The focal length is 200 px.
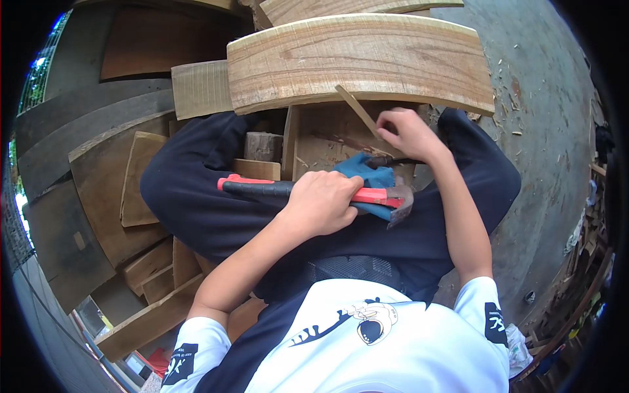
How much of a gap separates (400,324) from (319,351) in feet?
0.319

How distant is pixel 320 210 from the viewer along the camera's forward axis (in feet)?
0.884

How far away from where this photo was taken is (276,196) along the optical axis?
12.70 inches

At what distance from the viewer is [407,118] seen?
0.961 ft

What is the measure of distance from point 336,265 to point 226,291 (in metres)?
0.180

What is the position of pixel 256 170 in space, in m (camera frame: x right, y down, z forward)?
(-0.148, -0.080, 0.520)

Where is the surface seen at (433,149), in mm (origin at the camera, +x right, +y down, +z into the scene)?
(197, -83, 278)

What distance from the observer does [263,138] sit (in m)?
0.517

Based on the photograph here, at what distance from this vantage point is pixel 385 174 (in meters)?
0.319

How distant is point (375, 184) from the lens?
327 mm

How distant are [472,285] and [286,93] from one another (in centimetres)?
46.3

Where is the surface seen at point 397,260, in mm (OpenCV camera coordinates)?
(161, 114, 349)

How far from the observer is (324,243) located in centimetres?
34.0

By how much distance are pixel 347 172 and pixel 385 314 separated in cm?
26.3

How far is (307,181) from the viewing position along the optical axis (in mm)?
289

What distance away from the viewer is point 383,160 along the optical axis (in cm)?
43.9

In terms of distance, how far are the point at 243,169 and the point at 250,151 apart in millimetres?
51
